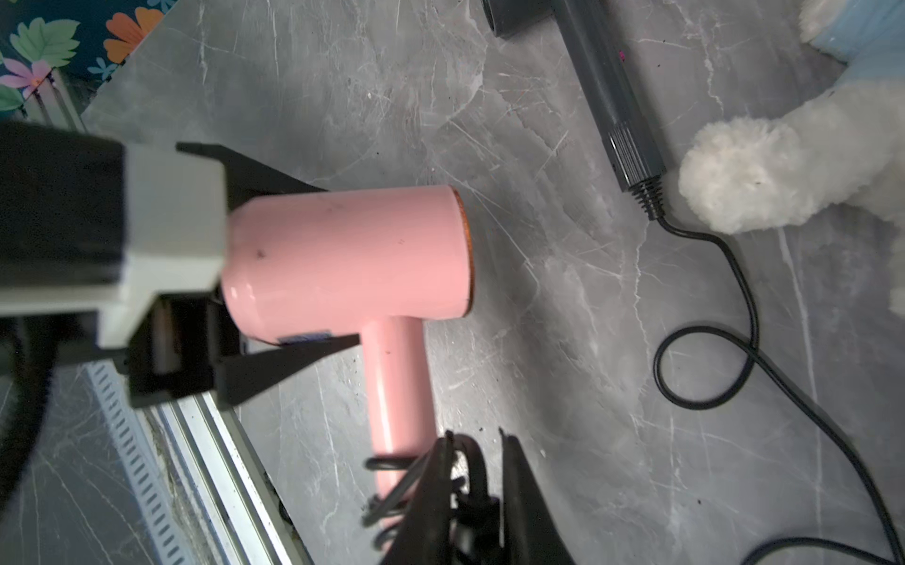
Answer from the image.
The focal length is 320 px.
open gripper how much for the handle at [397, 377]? About 3 centimetres, judging by the image.
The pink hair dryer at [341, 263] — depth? I'd estimate 15 centimetres.
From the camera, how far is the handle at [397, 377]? Close to 16 centimetres.
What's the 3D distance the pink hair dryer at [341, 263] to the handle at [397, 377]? About 6 centimetres.
